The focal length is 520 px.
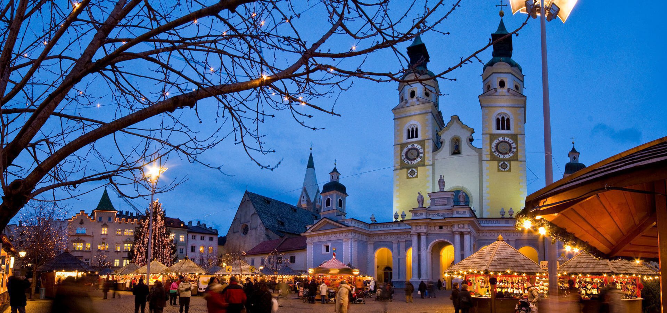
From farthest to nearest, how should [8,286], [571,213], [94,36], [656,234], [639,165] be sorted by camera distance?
[8,286] → [656,234] → [571,213] → [94,36] → [639,165]

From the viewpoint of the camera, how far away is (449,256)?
51.0 m

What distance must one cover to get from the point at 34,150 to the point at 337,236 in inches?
1717

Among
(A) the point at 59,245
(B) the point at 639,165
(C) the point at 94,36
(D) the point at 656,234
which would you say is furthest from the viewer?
(A) the point at 59,245

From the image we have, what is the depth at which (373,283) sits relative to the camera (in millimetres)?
41156

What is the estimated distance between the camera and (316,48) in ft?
17.6

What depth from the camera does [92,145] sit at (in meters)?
6.34

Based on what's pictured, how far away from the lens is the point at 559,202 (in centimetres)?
552

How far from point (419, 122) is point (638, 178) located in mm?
50262

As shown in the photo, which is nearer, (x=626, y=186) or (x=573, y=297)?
(x=626, y=186)

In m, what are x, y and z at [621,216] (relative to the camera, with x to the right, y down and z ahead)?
(4.24, 0.89, 7.67)

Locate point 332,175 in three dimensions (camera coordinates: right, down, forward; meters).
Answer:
(-0.16, 2.43, 66.75)

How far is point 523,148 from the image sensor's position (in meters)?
50.2

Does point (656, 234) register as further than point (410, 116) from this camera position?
No

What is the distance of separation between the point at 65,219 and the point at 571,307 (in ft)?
213

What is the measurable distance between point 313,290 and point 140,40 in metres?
27.0

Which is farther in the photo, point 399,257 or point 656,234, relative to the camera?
point 399,257

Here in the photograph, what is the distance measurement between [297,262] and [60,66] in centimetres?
5255

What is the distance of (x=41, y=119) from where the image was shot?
5.34 m

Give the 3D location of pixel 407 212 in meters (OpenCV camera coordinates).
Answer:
(7.62, 5.73, 53.50)

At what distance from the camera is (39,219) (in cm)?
4431

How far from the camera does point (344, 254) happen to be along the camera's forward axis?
47.3m

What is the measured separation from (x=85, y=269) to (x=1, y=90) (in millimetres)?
30195
